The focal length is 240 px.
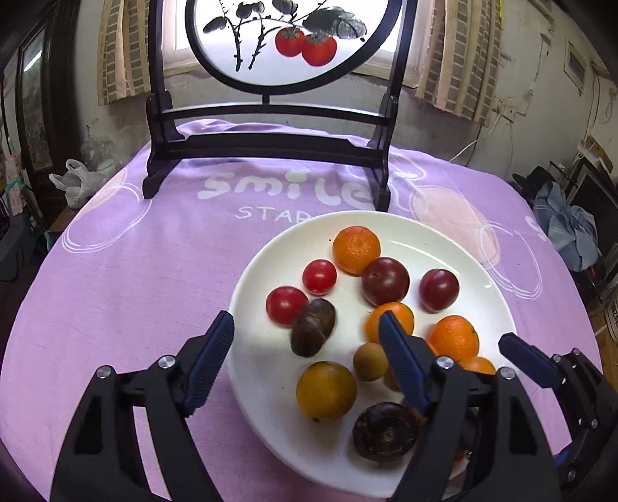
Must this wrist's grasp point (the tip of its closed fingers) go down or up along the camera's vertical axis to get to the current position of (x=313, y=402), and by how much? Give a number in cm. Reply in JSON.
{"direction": "down", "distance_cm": 4.9}

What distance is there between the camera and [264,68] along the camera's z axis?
23.6 centimetres

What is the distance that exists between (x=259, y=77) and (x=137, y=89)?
0.80 metres

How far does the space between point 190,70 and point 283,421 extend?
1086 millimetres

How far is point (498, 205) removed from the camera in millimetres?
346

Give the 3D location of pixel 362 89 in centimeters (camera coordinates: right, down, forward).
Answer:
(21.7, -63.7, 73.5)

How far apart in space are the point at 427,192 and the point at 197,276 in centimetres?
34.5

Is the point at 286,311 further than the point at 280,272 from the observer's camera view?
No

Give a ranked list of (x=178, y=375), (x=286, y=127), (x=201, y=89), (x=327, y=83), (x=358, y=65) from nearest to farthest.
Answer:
(x=178, y=375) < (x=358, y=65) < (x=327, y=83) < (x=286, y=127) < (x=201, y=89)

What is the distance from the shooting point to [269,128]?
41.3 cm

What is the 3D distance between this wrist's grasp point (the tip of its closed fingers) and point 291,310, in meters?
0.04

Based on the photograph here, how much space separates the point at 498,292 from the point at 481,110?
2.707 ft

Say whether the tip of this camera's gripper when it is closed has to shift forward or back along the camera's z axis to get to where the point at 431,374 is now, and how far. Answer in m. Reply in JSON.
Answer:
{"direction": "back", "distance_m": 0.059}

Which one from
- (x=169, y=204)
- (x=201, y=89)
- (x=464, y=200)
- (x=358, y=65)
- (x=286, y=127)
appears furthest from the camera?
(x=201, y=89)

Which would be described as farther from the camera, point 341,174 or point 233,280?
point 341,174

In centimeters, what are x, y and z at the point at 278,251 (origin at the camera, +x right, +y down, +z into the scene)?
(-2.3, -0.3, 20.5)

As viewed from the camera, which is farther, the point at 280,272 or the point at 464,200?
the point at 464,200

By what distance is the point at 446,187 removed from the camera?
352 millimetres

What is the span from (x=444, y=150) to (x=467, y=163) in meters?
0.14

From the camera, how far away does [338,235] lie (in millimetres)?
217

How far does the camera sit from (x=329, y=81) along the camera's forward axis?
0.733 feet

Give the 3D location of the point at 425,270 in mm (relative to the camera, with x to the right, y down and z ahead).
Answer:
(125, 17, 226)

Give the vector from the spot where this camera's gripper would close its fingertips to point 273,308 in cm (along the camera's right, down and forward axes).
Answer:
(-2.3, 0.4, 3.6)

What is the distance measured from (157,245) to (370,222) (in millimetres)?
231

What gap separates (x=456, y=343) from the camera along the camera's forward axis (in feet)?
0.46

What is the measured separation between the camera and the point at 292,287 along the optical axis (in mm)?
176

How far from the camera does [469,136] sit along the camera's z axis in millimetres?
786
